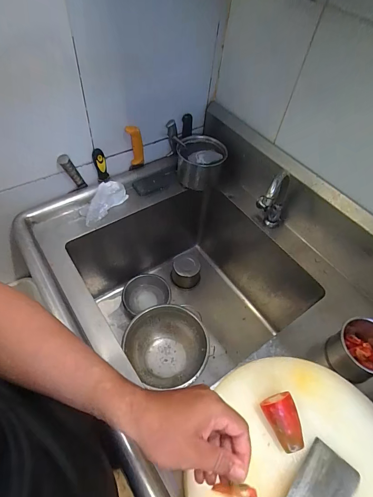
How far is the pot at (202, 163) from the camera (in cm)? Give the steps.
Endpoints: (202, 135), (202, 191)
Actual size ≈ 17.6 cm
Size in the image = 191 - 135 = 56 px
Focal length ≈ 300 px
Depth = focal length · actual size / size in the image = 300 · 17.6 / 56 = 94.3 cm
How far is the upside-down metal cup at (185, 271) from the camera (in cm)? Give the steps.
Endpoints: (185, 253), (185, 289)
Actual size ≈ 13.3 cm
Size in the image = 289 - 253 = 36 px
Depth = focal length · actual size / size in the image = 300 · 13.3 / 36 = 110.8 cm
